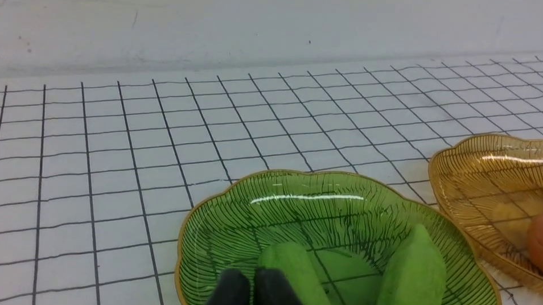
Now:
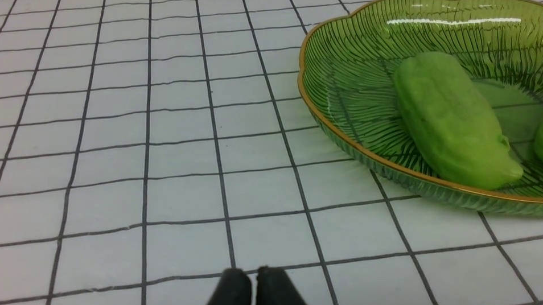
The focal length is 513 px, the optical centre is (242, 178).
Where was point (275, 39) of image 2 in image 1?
[161, 201]
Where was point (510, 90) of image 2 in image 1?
[356, 260]
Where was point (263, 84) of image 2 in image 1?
[148, 255]
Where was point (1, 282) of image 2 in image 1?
out of view
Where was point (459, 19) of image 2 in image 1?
[316, 192]
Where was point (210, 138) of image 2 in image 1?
out of view
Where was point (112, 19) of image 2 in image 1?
[2, 177]
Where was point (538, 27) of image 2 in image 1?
[377, 196]
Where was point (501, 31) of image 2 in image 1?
[349, 199]
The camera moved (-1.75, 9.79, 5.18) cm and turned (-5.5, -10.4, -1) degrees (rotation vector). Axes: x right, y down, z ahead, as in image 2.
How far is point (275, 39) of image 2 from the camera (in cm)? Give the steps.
In image 1: (161, 201)
Lens distortion: small
Without the rotation = (161, 201) rotated by (5.5, 10.4, 1) degrees = (255, 151)
Parallax in y = 151 - 39 = 112 px
Pixels from centre = 151 - 178 = -27 px
Depth = (focal length * move down - pixels from centre * move ahead) / parallax = (513 * 9.79 - (-27) * 5.18) / 112 = (5022.27 - (-139.86)) / 112 = 5162.13 / 112 = 46.1 cm
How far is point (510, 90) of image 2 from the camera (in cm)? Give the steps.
In image 1: (356, 260)
Lens distortion: small
Without the rotation = (356, 260) rotated by (5.5, 10.4, 1) degrees = (456, 216)
Parallax in y = 216 - 90 = 126 px
Pixels from centre = 216 - 178 = 38 px
Depth = (focal length * move down - pixels from centre * move ahead) / parallax = (513 * 9.79 - 38 * 5.18) / 126 = (5022.27 - 196.84) / 126 = 4825.43 / 126 = 38.3 cm
